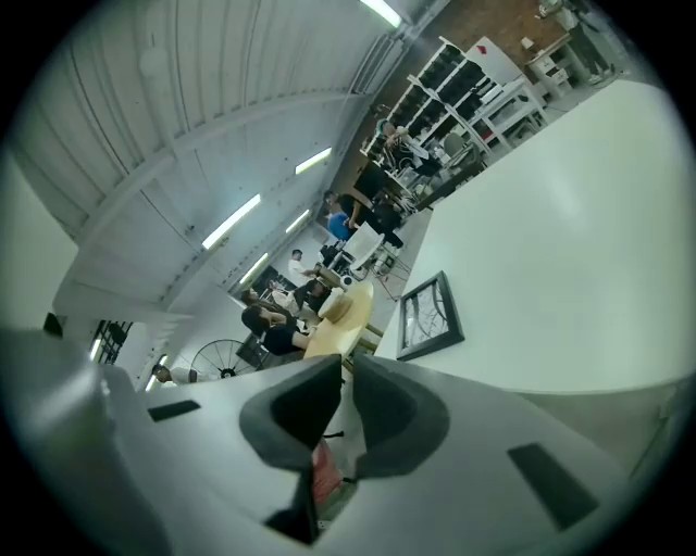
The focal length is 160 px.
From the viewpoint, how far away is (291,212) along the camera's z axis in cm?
509.0

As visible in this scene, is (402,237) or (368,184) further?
(368,184)

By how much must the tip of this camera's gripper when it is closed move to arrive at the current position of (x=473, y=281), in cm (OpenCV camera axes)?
(20.9, -4.4, 11.9)

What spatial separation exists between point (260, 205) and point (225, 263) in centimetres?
171.2

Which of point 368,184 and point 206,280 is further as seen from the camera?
point 368,184

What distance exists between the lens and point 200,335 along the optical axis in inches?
122.10

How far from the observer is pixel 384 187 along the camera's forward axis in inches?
164.96

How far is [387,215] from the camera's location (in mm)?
3612

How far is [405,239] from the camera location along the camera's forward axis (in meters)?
3.057

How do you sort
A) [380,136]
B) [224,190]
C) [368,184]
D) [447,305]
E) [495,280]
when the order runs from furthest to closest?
[368,184]
[380,136]
[224,190]
[447,305]
[495,280]

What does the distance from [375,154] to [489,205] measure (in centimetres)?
408.1

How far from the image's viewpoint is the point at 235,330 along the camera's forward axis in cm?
358.0

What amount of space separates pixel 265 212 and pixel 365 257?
3.407 m

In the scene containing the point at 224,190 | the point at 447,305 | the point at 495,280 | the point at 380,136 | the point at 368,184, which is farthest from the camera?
the point at 368,184

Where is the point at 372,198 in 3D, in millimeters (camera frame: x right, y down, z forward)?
(757, -2360, 4654)

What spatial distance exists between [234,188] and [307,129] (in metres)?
1.828

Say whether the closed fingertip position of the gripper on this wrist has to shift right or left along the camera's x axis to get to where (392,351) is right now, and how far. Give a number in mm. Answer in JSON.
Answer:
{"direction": "right", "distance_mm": 91}

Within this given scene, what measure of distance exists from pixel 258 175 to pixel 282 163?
654 millimetres

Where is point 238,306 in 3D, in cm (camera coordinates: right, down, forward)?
(-283.7, 80.1, 380.7)

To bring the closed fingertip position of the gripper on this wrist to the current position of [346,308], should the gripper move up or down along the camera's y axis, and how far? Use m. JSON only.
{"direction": "down", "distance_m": 0.109}

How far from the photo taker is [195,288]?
9.545 feet

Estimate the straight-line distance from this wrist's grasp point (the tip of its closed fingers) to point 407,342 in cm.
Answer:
20.5

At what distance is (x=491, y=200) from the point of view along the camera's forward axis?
11.43 inches

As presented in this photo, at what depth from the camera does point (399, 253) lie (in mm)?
2837

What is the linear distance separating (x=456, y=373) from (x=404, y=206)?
4361 mm

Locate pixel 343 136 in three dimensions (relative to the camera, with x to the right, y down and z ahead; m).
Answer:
(-0.115, -3.800, 3.660)

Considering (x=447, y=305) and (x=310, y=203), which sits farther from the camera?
(x=310, y=203)
